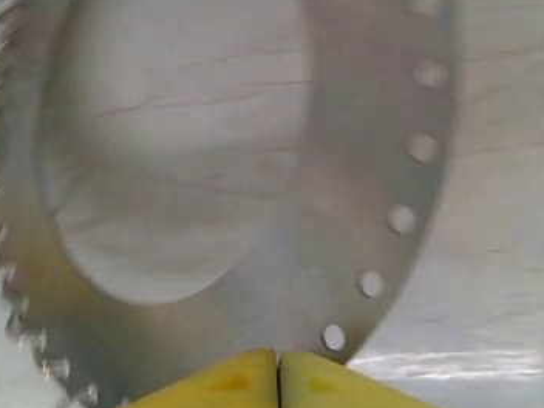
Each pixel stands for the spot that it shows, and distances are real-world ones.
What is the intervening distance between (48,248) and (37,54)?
0.059 metres

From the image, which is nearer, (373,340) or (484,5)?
(484,5)

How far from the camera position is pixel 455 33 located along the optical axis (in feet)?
0.440

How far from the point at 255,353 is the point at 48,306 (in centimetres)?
12.4

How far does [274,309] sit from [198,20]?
0.079 metres

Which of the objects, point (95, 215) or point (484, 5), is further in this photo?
point (95, 215)

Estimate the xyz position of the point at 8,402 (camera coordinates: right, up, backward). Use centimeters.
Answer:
(-9.2, -6.9, -21.6)

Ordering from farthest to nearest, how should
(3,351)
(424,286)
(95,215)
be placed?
(3,351) > (95,215) > (424,286)

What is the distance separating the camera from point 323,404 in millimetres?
75

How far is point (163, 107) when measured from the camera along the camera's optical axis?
165 mm

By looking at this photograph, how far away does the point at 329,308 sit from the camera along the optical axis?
0.524ft

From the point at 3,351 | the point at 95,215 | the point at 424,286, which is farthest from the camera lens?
the point at 3,351

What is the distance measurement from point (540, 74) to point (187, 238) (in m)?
0.100

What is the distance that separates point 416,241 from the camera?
0.492ft

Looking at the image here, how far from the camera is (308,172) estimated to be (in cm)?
15.5

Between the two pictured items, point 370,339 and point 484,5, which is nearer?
point 484,5

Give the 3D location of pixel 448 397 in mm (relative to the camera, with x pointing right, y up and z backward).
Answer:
(45, -49, -158)

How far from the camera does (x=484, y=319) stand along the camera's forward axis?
149mm

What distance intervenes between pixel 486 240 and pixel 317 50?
0.060 metres

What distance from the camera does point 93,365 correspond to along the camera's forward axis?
18.9cm

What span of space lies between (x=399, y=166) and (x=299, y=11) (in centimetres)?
4.5

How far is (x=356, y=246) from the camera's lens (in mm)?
156

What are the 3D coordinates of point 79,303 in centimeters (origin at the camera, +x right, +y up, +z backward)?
(-6.0, -3.1, -19.1)
